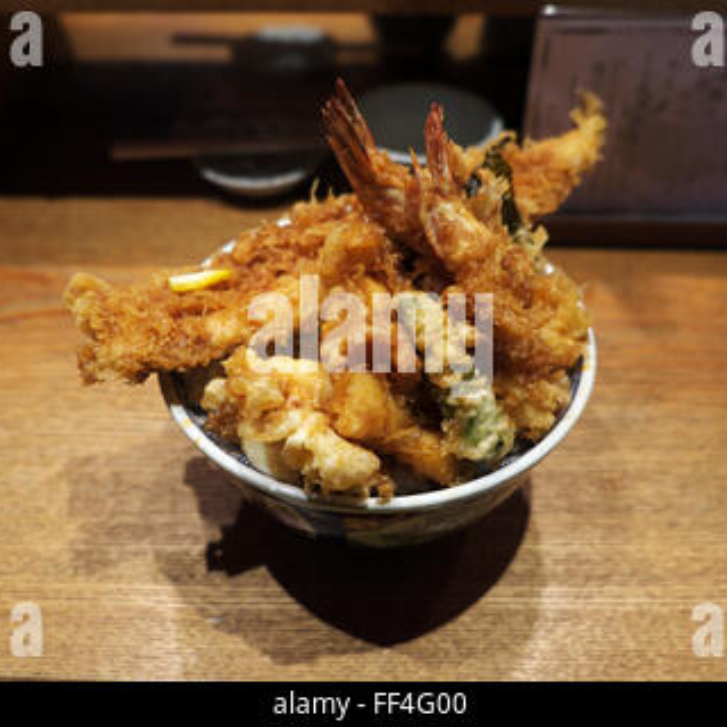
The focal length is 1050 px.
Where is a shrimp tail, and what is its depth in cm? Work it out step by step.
Pixel: (348, 137)
Edge pixels: (335, 82), (364, 185)
Apparent size = √((364 − 335)² + (185 − 82)²) = 107 px
Physical size ≈ 3.8 cm
Depth = focal length × physical size / apparent size = 1050 × 3.8 / 107 = 37.3 cm
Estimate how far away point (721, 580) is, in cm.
45.3
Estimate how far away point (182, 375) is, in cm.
40.2
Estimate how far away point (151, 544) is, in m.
0.465
